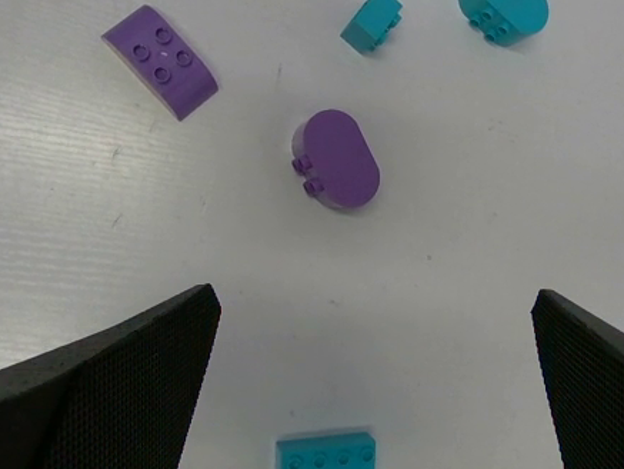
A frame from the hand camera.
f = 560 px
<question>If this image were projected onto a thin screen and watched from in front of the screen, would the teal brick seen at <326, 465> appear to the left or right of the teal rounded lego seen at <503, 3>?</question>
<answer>left</answer>
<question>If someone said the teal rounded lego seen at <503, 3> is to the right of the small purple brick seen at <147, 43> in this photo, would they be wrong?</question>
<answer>no</answer>
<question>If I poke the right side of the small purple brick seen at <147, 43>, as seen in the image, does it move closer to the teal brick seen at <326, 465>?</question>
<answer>no</answer>
